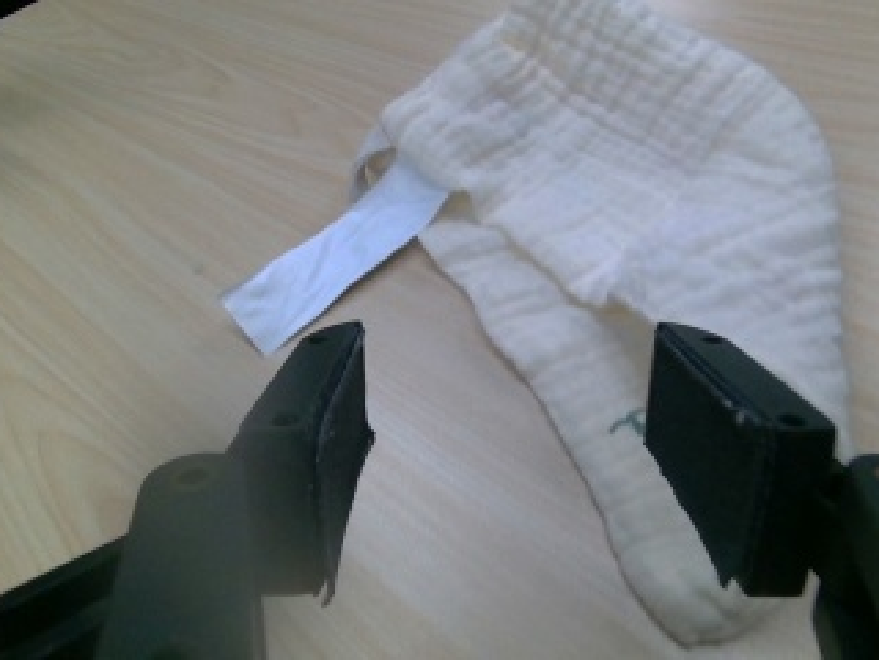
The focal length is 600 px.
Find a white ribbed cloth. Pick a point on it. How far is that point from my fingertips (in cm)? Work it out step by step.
Where the fingertips would meet: pixel (502, 364), depth ≈ 11.2 cm
White ribbed cloth: pixel (627, 149), depth ≈ 23.4 cm
Ahead = object depth - fingertip depth = 23.4 - 11.2 = 12.2 cm
Right of the fingertips ≈ 5.9 cm
Down from the fingertips ≈ -7.7 cm
Total distance = √(ahead² + right² + down²) = √(12.2² + 5.9² + (-7.7)²) = 15.6 cm
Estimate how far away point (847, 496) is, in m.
0.07
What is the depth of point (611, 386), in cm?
17.9
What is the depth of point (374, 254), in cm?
22.7
